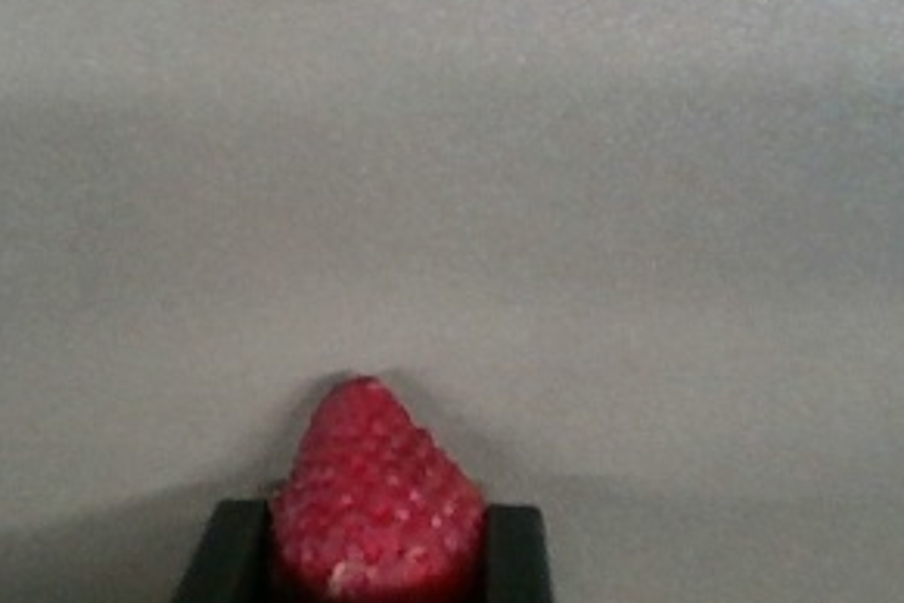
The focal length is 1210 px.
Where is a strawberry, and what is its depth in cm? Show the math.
Location: (371, 536)
Opposite edges: (268, 529), (486, 529)
Span in pixels = 486 − 268 = 218 px
True span ≈ 2.7 cm
Depth = focal length × true span ÷ span in pixels = 1210 × 2.7 ÷ 218 = 15.0 cm
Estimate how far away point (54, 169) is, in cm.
15.4
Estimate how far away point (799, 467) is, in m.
0.171
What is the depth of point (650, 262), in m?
0.165
